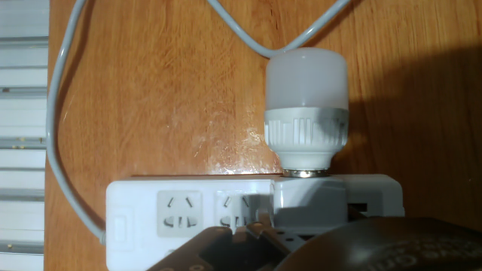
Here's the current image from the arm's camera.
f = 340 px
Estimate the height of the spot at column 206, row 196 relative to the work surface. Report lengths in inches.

1.3 inches

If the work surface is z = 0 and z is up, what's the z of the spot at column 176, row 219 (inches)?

1.3 inches

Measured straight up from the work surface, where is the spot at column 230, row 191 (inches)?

1.3 inches

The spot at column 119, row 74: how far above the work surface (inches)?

0.0 inches

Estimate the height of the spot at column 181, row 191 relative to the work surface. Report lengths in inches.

1.3 inches

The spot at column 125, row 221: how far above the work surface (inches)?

1.3 inches

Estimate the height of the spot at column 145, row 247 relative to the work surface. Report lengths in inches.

1.3 inches

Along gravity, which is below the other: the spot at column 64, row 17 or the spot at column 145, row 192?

the spot at column 64, row 17

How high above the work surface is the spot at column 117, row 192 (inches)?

1.3 inches

